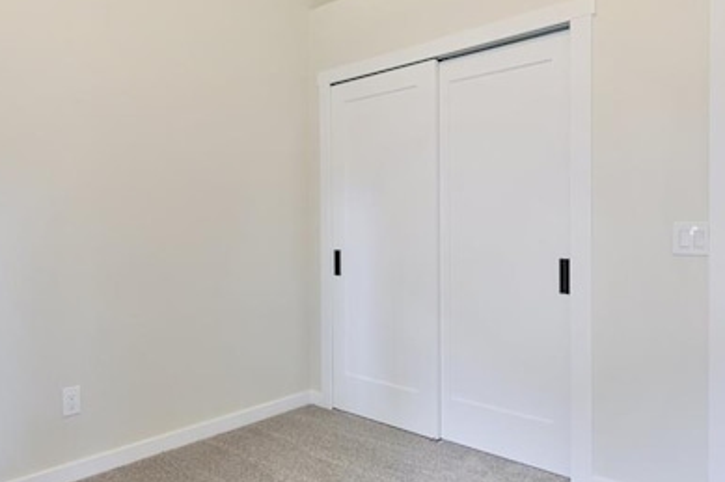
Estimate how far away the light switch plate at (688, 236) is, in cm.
203.7
